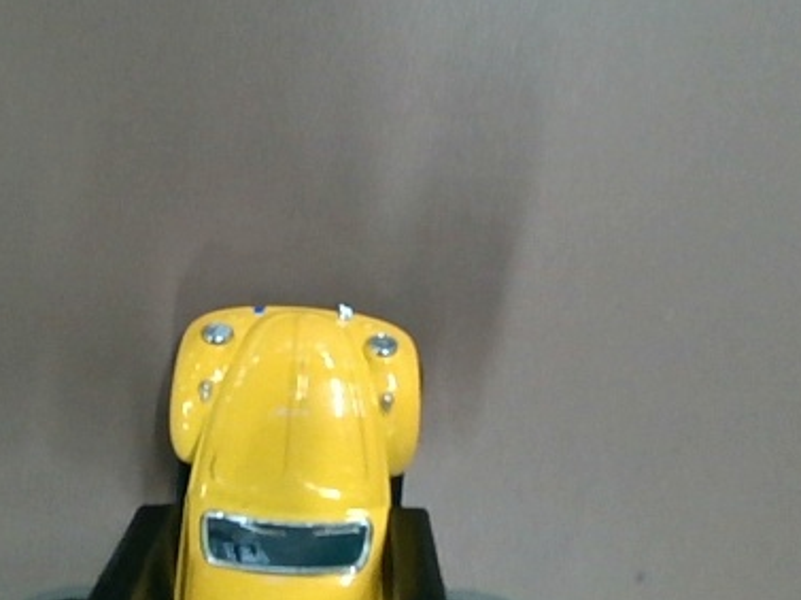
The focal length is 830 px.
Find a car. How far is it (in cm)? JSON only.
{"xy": [287, 560], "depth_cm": 13.5}
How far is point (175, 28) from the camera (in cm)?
16.4
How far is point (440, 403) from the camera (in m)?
0.174
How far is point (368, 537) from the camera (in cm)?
13.9
